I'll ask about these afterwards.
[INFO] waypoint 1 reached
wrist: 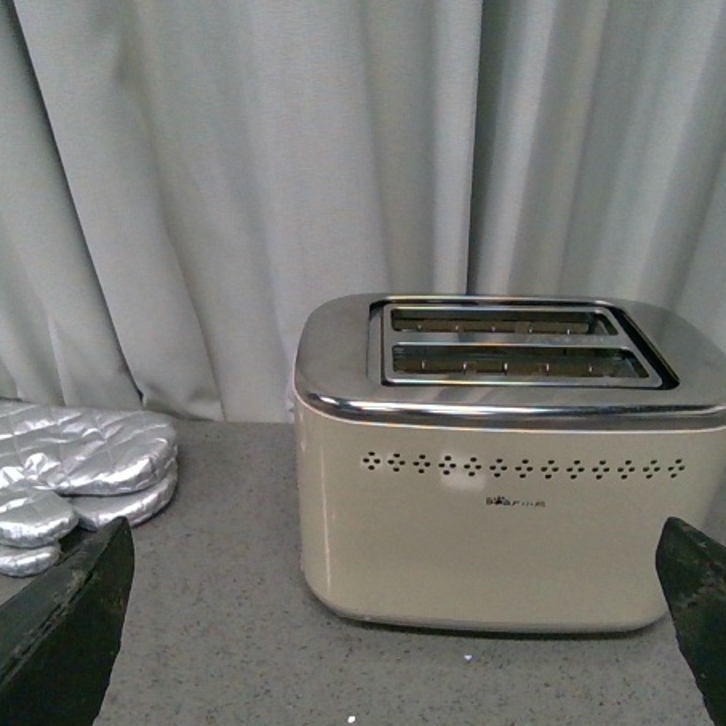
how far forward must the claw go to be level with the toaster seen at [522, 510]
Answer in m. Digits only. 0.190
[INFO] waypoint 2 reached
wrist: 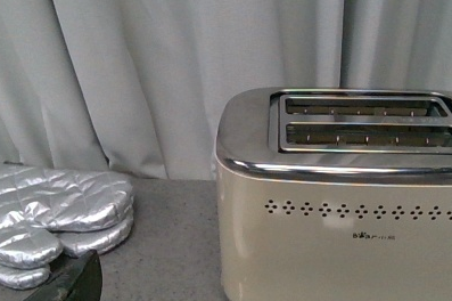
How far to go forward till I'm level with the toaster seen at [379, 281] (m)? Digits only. 0.190
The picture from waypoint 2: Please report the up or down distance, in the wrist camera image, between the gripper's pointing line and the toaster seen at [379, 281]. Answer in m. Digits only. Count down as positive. +0.196
